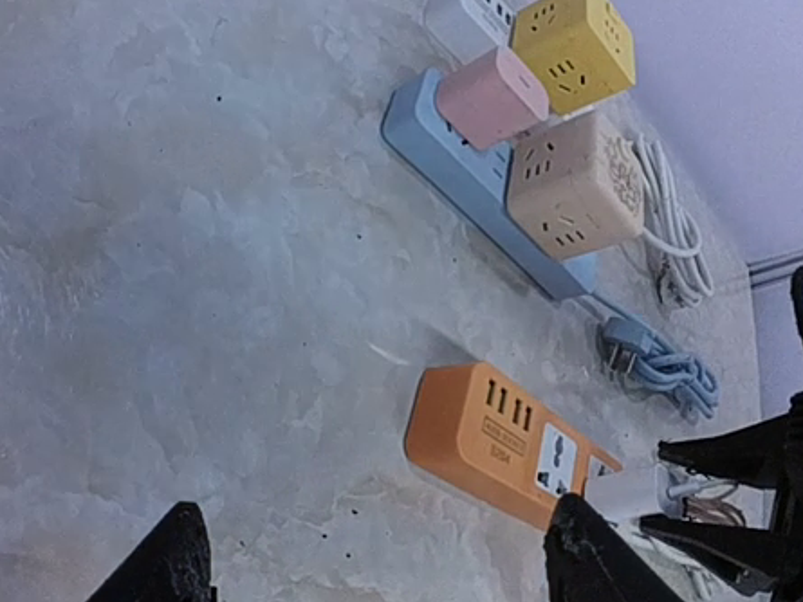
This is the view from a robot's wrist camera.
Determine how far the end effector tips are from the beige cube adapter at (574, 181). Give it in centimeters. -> 24.3 cm, roughly.
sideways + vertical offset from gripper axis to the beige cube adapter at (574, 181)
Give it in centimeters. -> The gripper should go 10.1 cm to the right and 3.2 cm down.
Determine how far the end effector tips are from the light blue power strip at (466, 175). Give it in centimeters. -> 24.9 cm, roughly.
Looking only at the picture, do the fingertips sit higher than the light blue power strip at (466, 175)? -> No.
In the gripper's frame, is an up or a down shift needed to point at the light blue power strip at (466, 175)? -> The gripper should go down.
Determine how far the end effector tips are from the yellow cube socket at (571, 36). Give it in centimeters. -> 32.8 cm, roughly.
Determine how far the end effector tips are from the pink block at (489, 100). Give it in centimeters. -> 24.3 cm, roughly.
